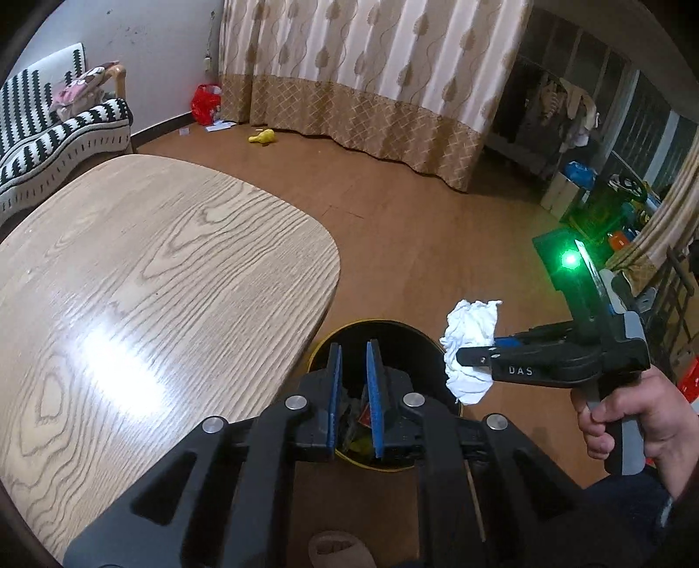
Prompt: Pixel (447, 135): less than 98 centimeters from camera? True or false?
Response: false

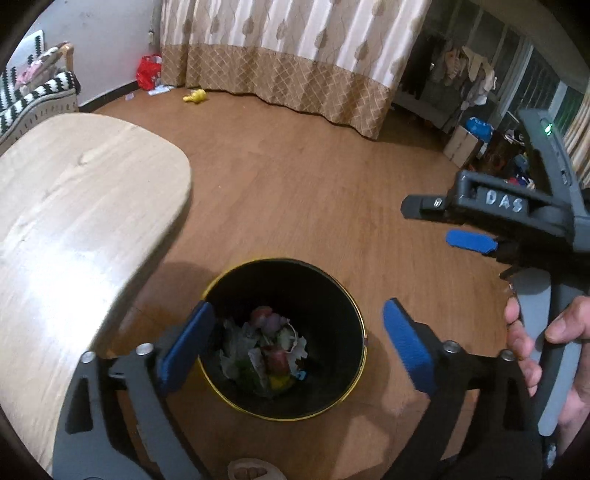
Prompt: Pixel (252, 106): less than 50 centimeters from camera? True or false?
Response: false

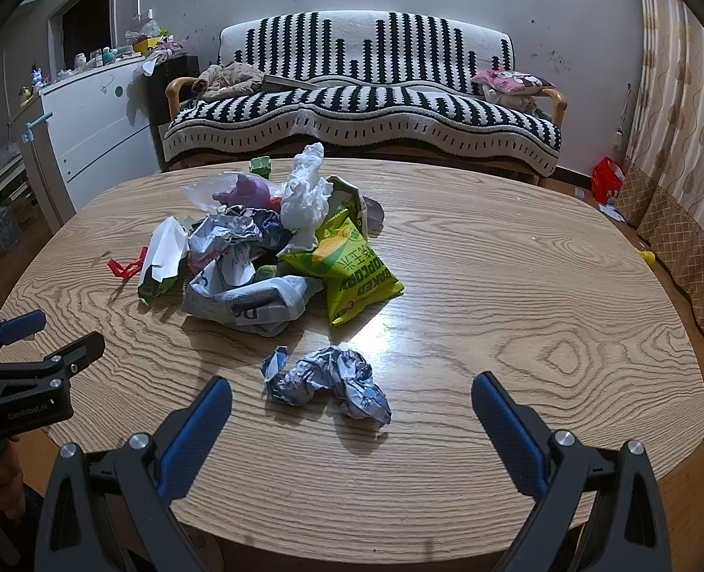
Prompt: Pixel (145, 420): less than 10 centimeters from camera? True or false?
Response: false

